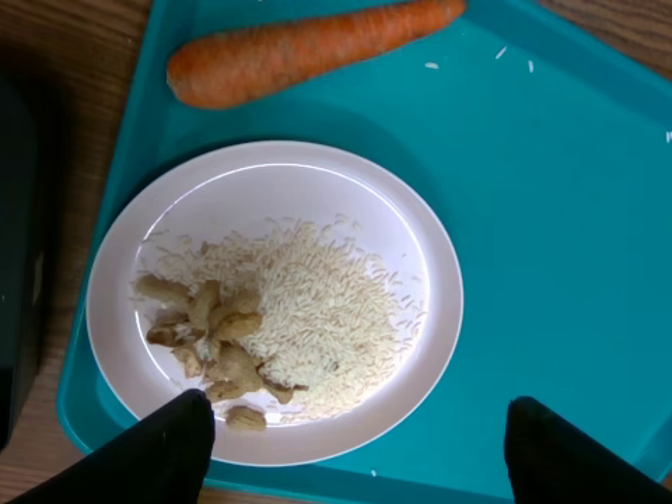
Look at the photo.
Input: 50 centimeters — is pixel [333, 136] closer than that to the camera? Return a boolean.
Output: True
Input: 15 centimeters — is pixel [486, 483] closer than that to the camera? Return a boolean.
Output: False
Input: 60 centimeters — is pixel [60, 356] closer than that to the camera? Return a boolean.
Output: True
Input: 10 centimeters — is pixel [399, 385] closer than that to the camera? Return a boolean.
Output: False
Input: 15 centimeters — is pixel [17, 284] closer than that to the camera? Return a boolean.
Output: False
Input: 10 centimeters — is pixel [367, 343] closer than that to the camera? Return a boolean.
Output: False
